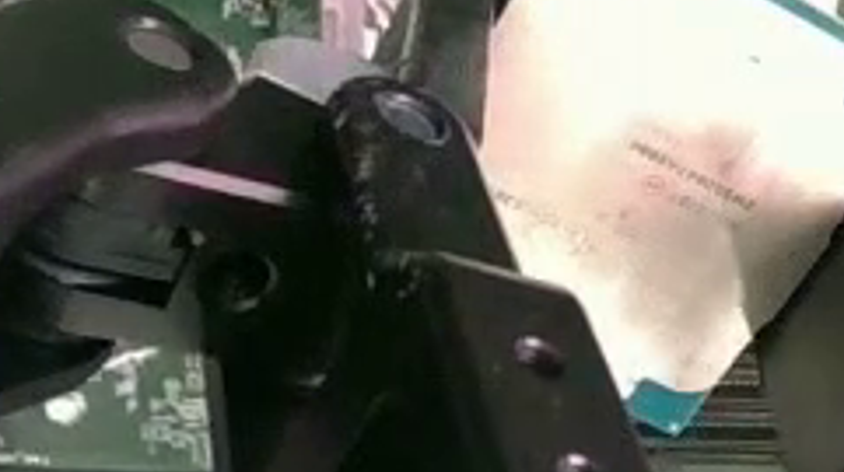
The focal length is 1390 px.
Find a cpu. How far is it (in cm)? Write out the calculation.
Location: (677, 173)
Edges: (491, 31), (810, 266)
Size in the image = sqrt((810 - 491)^2 + (266 - 31)^2) = 396 px
Physical size: about 4.3 cm
Depth = focal length * physical size / size in the image = 1390 * 4.3 / 396 = 15.1 cm
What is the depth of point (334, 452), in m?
0.10
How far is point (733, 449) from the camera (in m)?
0.29
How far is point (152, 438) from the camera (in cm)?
28.2
